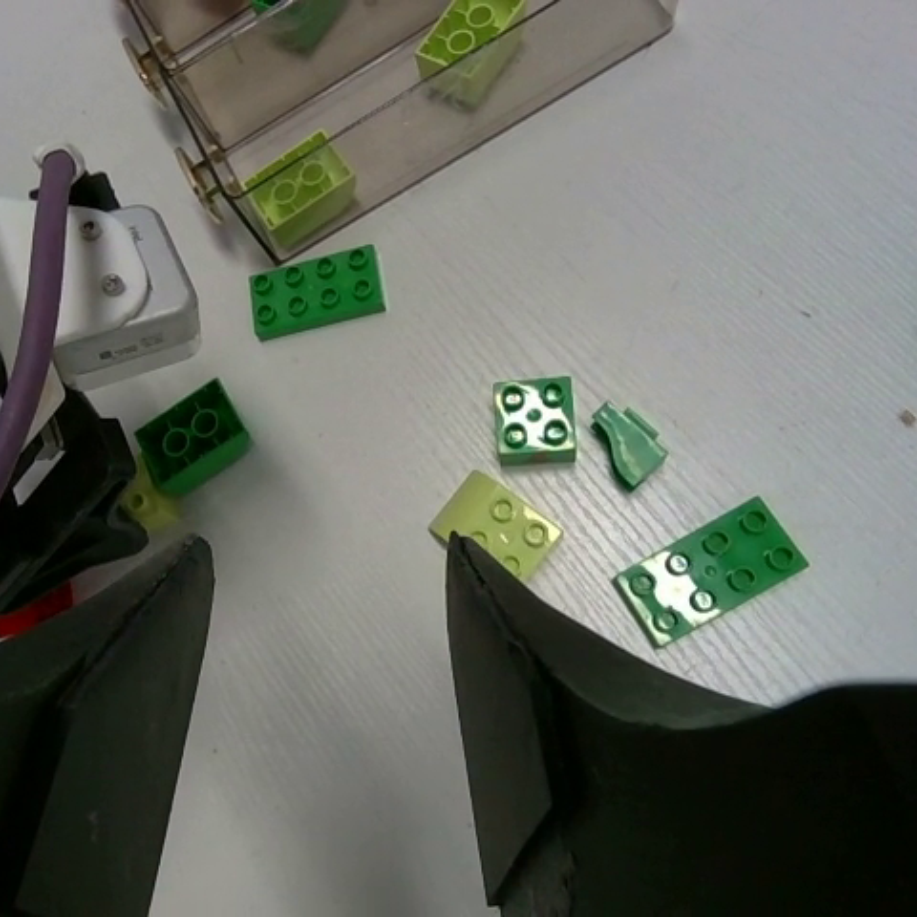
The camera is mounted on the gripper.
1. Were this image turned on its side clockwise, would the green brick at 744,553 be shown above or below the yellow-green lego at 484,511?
below
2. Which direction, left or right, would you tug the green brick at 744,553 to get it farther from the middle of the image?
right
